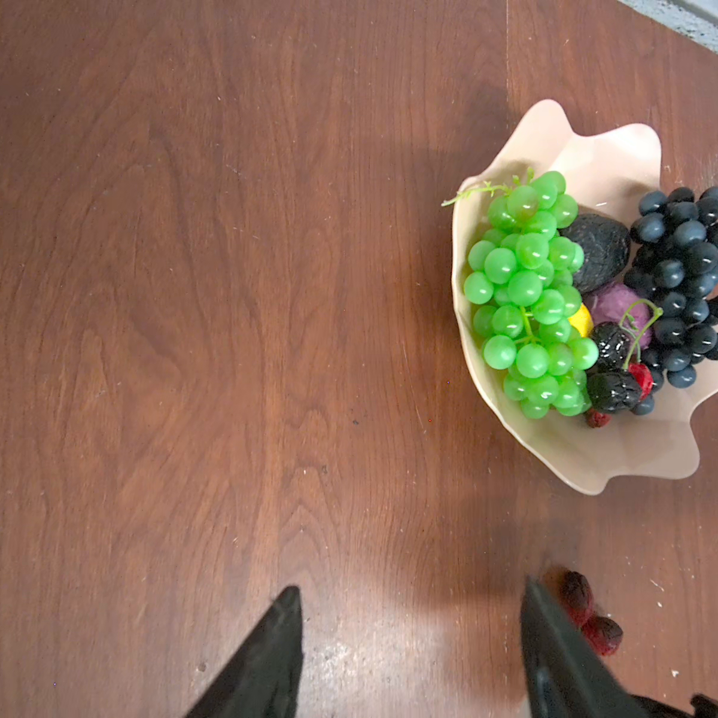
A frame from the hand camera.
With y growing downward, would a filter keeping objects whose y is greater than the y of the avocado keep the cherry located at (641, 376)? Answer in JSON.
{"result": "yes"}

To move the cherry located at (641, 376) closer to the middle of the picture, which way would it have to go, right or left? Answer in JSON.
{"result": "left"}

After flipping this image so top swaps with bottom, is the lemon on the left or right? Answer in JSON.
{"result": "right"}

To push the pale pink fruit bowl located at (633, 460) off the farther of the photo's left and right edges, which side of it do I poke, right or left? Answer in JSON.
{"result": "right"}

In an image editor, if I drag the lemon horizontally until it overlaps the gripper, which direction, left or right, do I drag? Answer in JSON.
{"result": "left"}

